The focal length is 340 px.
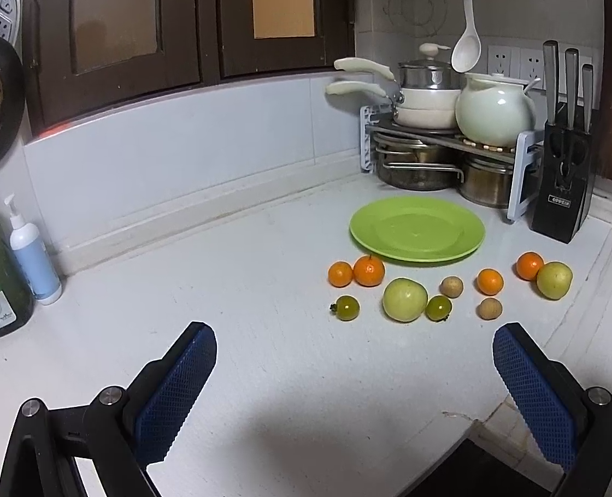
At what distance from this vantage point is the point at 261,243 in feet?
1.814

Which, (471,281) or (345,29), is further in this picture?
(345,29)

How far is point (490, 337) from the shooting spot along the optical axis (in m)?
0.319

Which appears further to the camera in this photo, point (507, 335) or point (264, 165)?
point (264, 165)

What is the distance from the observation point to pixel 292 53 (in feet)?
2.191

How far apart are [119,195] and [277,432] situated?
1.598ft

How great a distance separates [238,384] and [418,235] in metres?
0.358

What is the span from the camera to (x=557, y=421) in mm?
56

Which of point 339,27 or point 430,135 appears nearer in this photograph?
point 430,135

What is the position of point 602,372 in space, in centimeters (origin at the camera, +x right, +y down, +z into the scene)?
(30.3, 14.1, 23.4)

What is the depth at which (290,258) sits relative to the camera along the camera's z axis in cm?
50.7

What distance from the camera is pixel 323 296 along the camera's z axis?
1.385 feet

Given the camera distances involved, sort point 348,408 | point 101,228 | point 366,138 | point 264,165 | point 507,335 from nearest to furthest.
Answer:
point 507,335 < point 348,408 < point 101,228 < point 264,165 < point 366,138

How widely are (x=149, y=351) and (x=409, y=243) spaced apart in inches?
15.54

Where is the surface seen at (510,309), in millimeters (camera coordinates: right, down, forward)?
(244, 78, 350)

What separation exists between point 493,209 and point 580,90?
29.3 centimetres

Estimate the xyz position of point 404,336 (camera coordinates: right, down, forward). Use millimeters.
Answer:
(104, 97, 345)

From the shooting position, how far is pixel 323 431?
0.261 metres

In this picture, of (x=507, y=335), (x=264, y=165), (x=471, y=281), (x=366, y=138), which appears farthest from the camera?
(x=366, y=138)

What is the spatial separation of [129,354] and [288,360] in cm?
19.9

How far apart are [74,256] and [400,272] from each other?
0.565 metres

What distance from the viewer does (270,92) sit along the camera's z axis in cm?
62.0

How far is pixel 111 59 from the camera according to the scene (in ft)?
1.596
